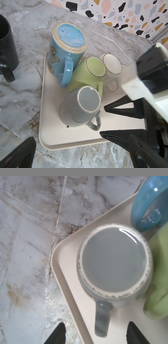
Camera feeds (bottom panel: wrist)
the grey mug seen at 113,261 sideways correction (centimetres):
1.1 right
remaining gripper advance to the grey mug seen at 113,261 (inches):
0.5
